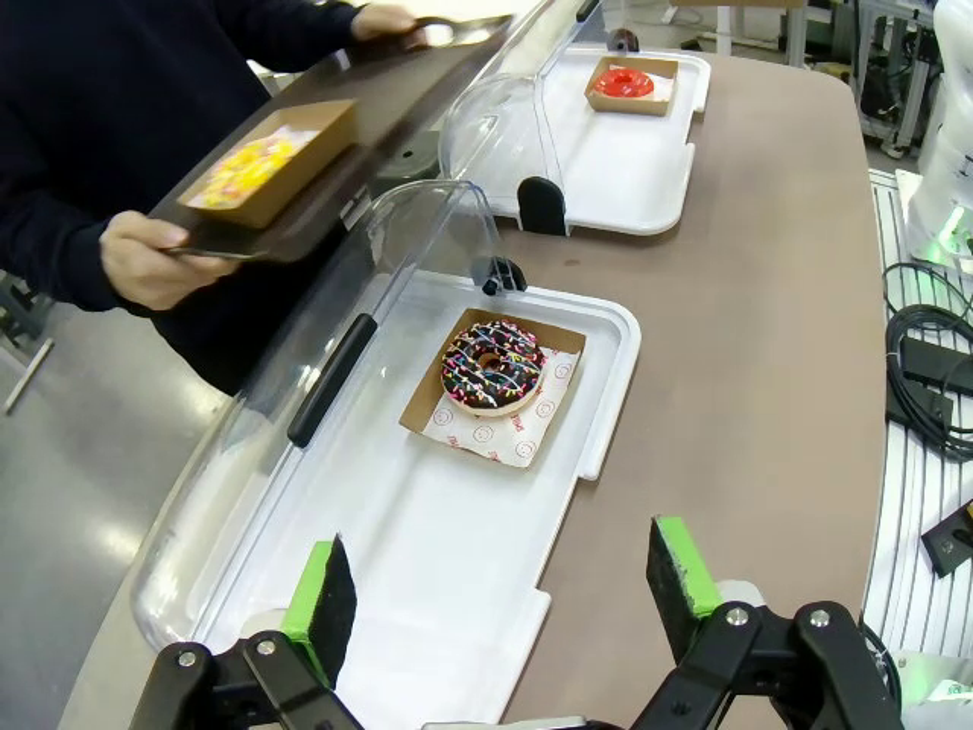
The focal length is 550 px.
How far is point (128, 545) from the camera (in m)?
1.553
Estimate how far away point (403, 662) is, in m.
0.400
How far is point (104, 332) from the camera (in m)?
2.190
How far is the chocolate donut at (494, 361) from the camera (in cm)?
52.2
